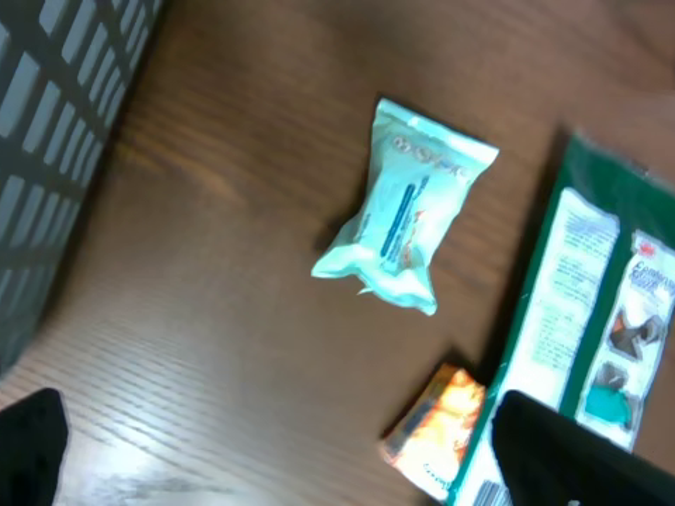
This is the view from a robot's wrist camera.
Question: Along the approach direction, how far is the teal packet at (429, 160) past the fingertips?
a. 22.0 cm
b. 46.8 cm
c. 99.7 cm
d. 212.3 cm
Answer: a. 22.0 cm

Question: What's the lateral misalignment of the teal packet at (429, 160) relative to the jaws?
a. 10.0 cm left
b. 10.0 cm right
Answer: b. 10.0 cm right

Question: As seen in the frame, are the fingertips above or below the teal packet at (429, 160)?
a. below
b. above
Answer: a. below

